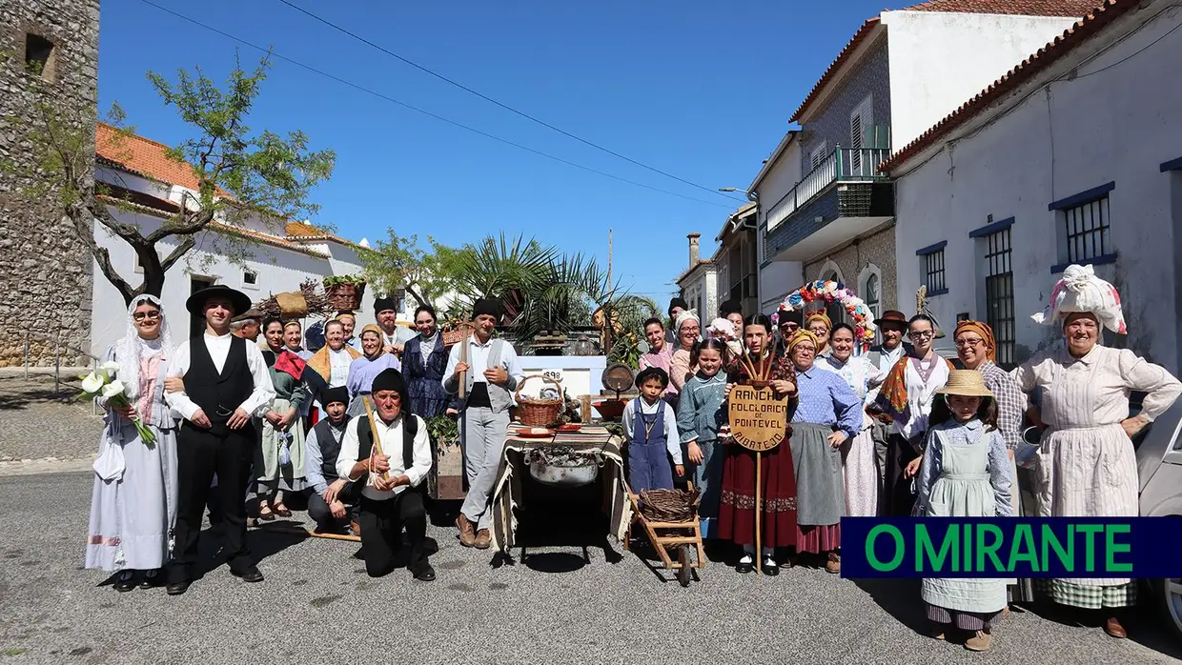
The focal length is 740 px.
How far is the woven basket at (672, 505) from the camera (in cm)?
488.7
